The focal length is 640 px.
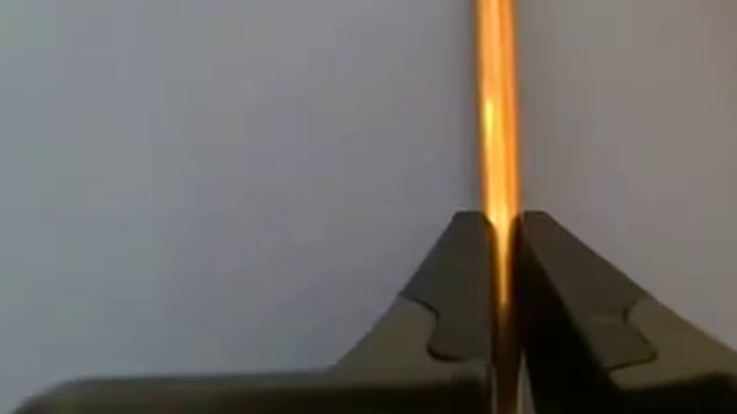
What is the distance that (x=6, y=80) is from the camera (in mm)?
122

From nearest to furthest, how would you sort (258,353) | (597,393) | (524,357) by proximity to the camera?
(597,393)
(524,357)
(258,353)

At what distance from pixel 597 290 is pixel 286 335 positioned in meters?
0.057

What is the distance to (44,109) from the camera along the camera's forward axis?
4.77 inches

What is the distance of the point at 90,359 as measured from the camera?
11.1 centimetres

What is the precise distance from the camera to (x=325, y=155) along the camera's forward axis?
0.400ft

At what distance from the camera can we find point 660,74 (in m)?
0.131

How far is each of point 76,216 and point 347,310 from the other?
0.049 m

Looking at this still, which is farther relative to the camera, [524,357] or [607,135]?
[607,135]

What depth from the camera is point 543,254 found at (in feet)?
0.284

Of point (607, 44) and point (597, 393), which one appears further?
point (607, 44)

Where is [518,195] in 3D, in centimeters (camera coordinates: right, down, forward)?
(2.8, -0.2, 12.0)

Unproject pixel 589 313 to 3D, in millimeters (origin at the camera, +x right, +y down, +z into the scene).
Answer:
(24, 12, 70)

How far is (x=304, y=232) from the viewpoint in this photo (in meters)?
0.118

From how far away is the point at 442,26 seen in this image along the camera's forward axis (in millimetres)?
130

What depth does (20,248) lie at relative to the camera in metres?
0.115

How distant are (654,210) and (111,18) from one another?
0.367ft

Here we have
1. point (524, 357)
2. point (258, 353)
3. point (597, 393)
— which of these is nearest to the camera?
point (597, 393)

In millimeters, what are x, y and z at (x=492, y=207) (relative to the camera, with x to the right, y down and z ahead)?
(23, 0, 119)

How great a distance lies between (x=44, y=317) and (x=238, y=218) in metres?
0.034

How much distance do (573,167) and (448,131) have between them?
26 millimetres

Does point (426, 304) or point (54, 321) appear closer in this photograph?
point (426, 304)

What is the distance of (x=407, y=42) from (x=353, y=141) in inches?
0.95
